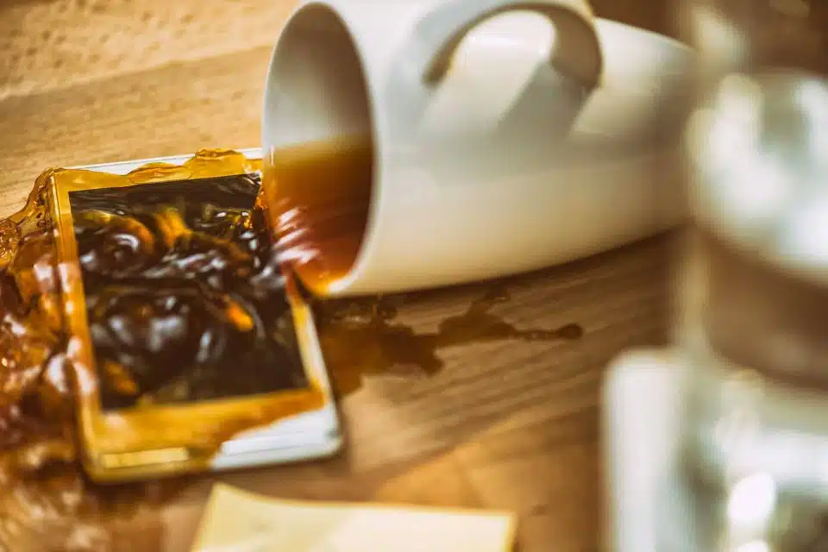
Given the point at <101, 268> and the point at <271, 9>, return the one closer to the camera. Tell me briefly. -> The point at <101, 268>, I think.
what is distance of the smartphone to the camera
Tell me briefly. -> Maybe 17.5 in.
From where this photo was taken, how far away is the point at <587, 430>? Answer in a sentence. -> That's 17.2 in.
Report the depth value at the point at <232, 414>. Answer in a sentence. -> The depth is 16.6 in.
Give me the direct distance from the smartphone at <185, 320> to the point at <101, 268>. Tell me briefly. -> Somewhere around 1.4 in.
